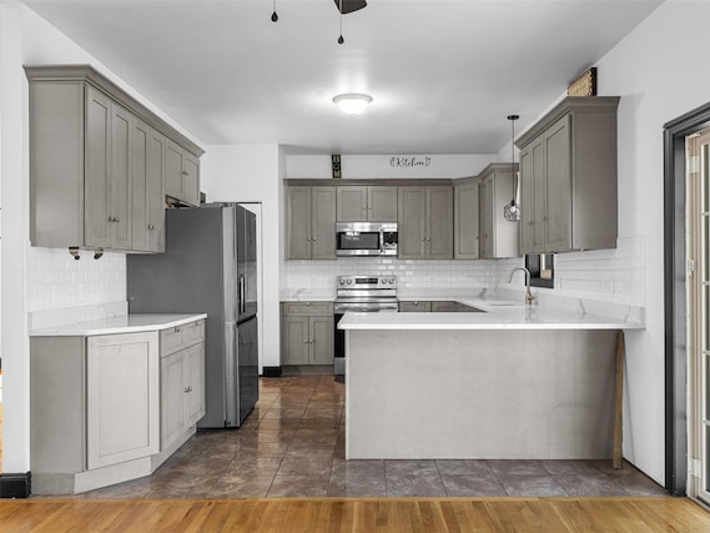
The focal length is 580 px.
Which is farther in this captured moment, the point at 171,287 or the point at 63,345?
the point at 171,287

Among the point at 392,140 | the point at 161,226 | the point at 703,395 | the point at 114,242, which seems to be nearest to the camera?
the point at 703,395

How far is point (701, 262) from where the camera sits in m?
3.09

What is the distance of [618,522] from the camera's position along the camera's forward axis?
2865 millimetres

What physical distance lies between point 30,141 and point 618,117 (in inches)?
144

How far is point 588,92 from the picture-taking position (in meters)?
4.23

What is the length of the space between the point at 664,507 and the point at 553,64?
3044 millimetres

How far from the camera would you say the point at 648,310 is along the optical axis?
347 cm

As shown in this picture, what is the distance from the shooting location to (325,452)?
3997 millimetres

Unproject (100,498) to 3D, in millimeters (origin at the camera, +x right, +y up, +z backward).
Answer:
(-1430, -1304, -3258)

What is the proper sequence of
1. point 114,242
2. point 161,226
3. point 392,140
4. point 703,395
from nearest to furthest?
point 703,395 < point 114,242 < point 161,226 < point 392,140

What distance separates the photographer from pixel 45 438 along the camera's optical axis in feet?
10.8

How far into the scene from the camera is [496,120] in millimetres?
5866

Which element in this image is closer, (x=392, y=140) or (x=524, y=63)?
(x=524, y=63)

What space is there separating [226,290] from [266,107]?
74.1 inches

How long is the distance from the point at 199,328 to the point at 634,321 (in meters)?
3.06

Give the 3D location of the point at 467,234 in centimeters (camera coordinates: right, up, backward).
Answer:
(139, 40, -712)

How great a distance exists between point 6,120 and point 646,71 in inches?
147

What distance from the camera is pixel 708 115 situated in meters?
2.83

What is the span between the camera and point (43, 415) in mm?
3311

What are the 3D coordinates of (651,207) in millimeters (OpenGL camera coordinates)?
(1764, 348, -3403)

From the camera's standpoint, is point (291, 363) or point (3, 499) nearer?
point (3, 499)

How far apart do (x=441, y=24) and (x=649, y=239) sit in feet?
6.00
